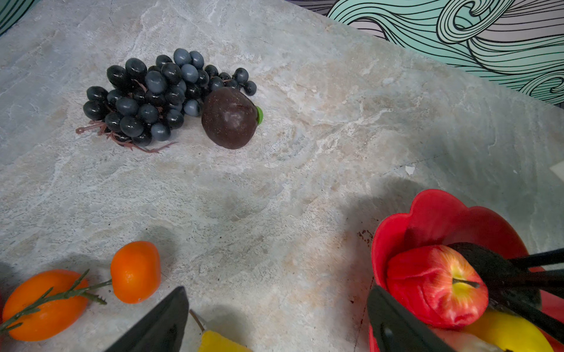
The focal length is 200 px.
(1) Hauling the dark brown fruit at (x=230, y=116) over to the lemon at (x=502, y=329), which side of the dark brown fruit at (x=230, y=116) is the trailing side, left or right?
[a] right
[b] left
Solution: b
(2) In the camera image, the lemon is absent from which side of the dark brown fruit at (x=230, y=116): right or left?
[a] left
[b] right
Solution: a
(3) After rotating the image 180 degrees, would the lemon be shown higher than the dark round fruit at (x=159, y=128)?
[a] no
[b] yes
Solution: b
